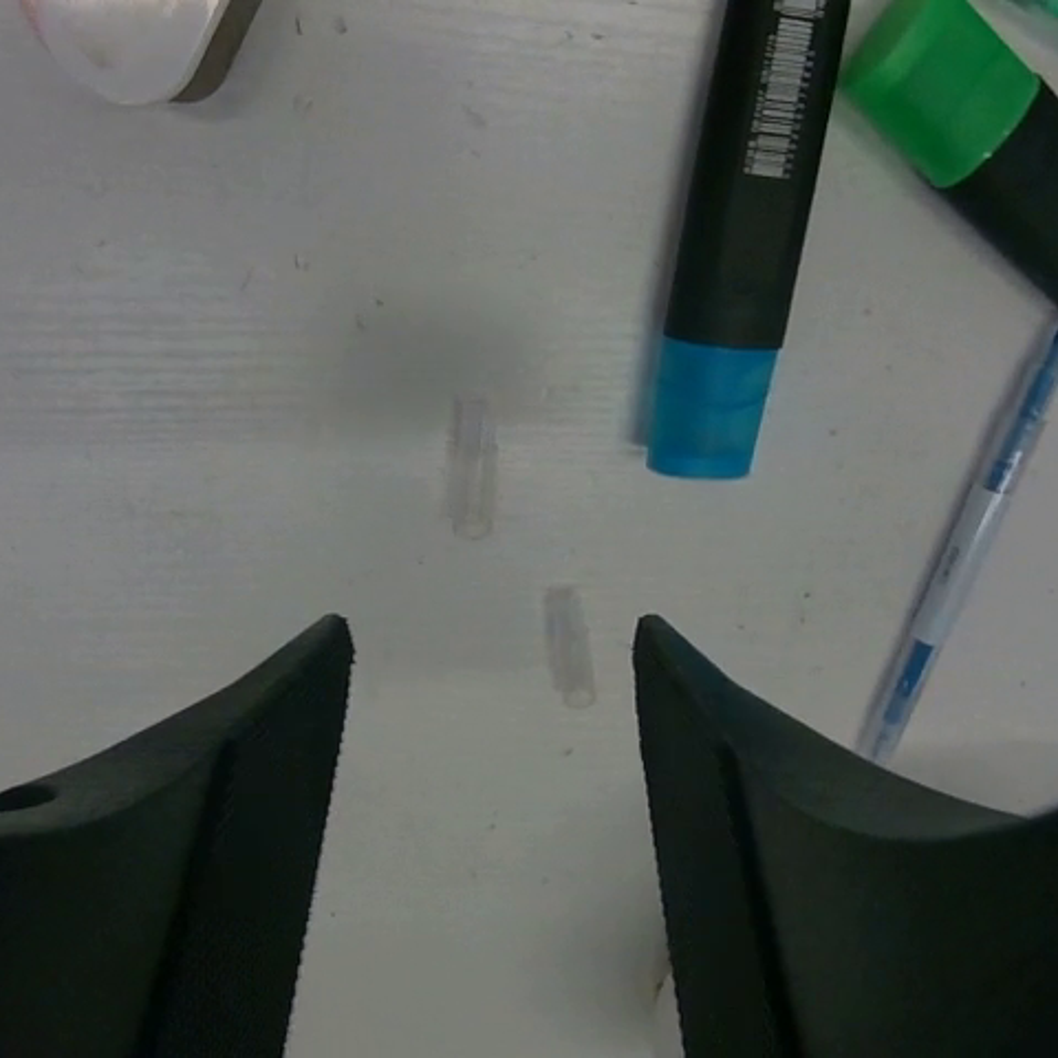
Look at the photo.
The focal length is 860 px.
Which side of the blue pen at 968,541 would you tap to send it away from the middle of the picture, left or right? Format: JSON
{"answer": "left"}
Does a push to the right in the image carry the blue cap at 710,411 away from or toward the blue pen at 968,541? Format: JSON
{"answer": "toward"}
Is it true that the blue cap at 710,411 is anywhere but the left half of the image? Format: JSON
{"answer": "yes"}
